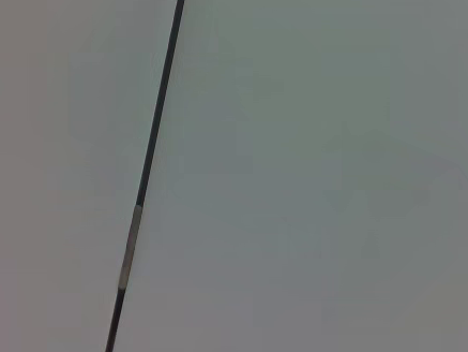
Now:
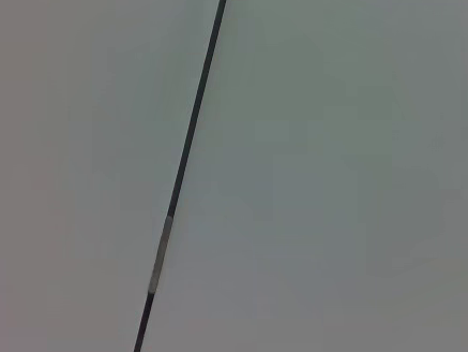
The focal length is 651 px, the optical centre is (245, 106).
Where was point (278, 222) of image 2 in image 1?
[254, 209]
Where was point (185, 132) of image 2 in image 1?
[152, 119]
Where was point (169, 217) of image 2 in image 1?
[138, 206]
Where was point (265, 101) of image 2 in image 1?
[235, 82]
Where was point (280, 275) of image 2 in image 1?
[257, 264]
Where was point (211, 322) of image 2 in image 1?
[187, 317]
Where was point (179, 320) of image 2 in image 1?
[153, 317]
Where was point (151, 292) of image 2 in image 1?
[121, 288]
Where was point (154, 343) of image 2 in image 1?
[127, 343]
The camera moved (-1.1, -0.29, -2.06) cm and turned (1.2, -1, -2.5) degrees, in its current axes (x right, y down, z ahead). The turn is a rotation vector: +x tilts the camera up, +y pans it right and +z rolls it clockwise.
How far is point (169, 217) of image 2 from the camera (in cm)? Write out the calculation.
Same point in image 1: (138, 206)
Lens distortion: small
Corrected for the turn = (138, 206) rotated by (-1.2, 1, 2.5) degrees = (145, 215)
Disparity in x = 145 - 169 = -24 px
Pixels from centre = 145 - 245 = -100 px
Depth = (focal length * move right - pixels from centre * move ahead) / disparity = (651 * (-1.1) - (-100) * (-2.06)) / (-24) = (-716.1 - 206) / (-24) = -922.1 / (-24) = 38.4 cm
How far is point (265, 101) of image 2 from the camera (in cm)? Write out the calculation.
Same point in image 1: (235, 82)
Lens distortion: small
Corrected for the turn = (235, 82) rotated by (-1.2, 1, 2.5) degrees = (247, 95)
Disparity in x = 247 - 265 = -18 px
Pixels from centre = 247 - 245 = 2 px
Depth = (focal length * move right - pixels from centre * move ahead) / disparity = (651 * (-1.1) - 2 * (-2.06)) / (-18) = (-716.1 - (-4.12)) / (-18) = -711.98 / (-18) = 39.6 cm
